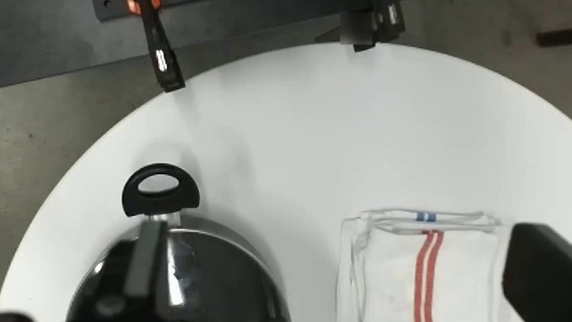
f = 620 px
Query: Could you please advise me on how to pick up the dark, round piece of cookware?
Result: Please grip it by its black loop handle and keep it steady as you lift.
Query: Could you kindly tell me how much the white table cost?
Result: Sorry, the photo can't show its price.
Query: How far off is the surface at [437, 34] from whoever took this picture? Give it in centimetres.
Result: The surface at [437, 34] sits about 156.8 centimeters away.
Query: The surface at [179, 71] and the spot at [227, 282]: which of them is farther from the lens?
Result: I'd go with the spot at [227, 282].
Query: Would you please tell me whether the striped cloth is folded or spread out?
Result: It's folded.
